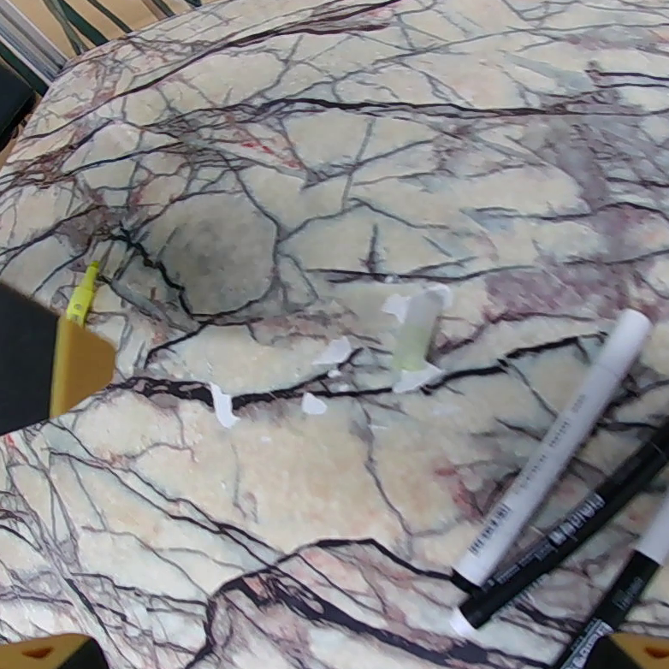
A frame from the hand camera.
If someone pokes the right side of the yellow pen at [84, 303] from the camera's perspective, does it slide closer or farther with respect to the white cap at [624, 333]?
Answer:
farther
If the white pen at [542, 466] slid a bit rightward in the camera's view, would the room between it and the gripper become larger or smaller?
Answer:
larger
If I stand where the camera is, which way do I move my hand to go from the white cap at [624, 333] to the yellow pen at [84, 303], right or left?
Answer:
left
